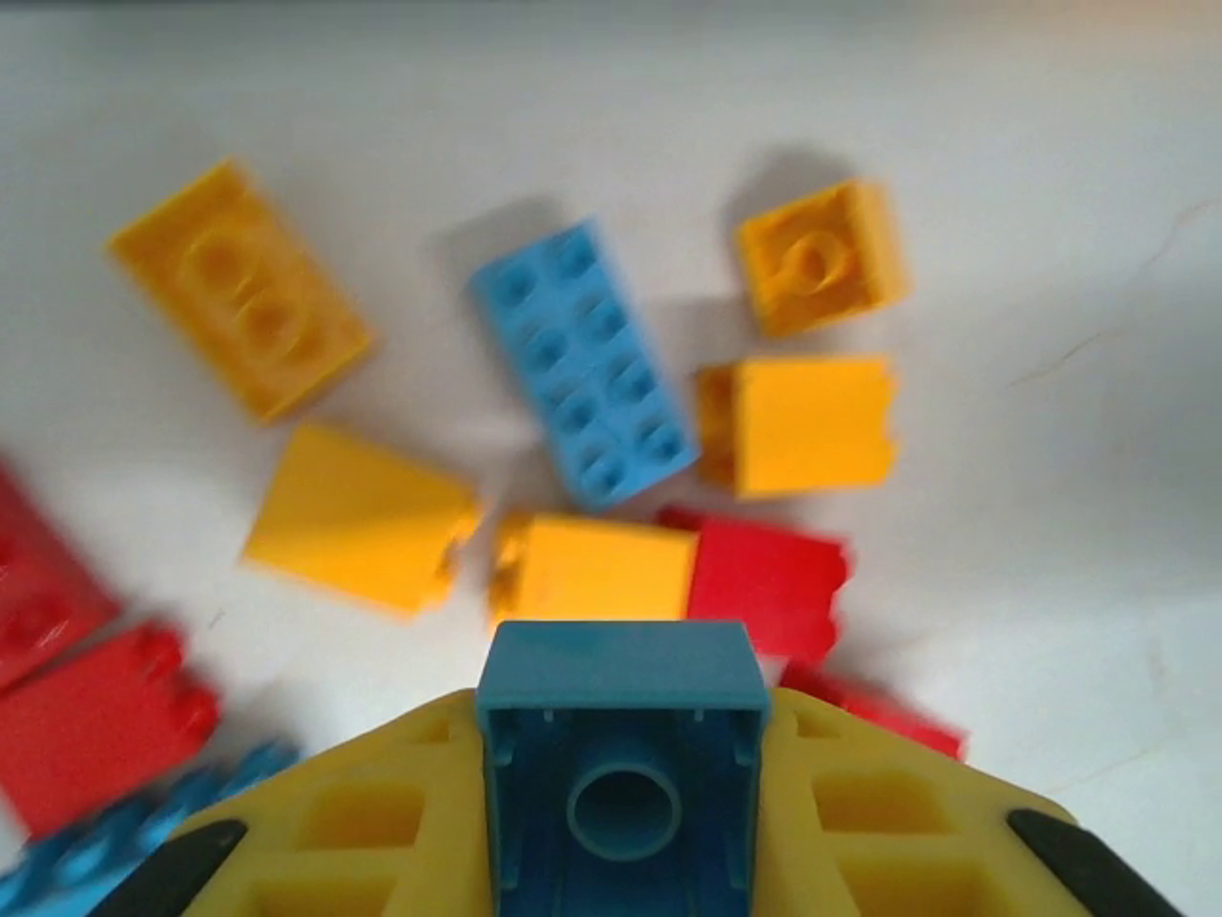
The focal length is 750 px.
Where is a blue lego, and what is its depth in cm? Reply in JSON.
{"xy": [621, 730], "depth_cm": 8.4}
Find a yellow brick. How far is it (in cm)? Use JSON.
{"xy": [214, 256], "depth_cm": 15.8}
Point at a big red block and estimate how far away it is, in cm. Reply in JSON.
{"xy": [111, 717], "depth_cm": 16.3}
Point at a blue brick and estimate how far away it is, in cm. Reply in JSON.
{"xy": [69, 870], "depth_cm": 15.3}
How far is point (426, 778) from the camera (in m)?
0.071
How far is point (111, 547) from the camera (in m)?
0.176
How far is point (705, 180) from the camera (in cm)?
20.2
